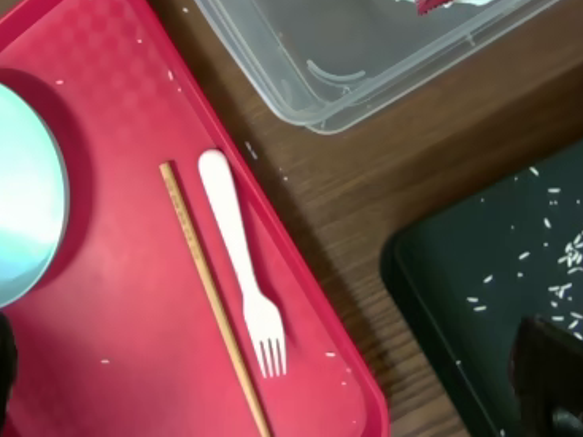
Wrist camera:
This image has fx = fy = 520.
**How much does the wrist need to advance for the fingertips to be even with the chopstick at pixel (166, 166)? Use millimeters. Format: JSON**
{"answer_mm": 261}

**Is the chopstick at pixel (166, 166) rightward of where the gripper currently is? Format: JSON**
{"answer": false}

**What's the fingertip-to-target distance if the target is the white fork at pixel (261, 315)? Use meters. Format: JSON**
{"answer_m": 0.27}

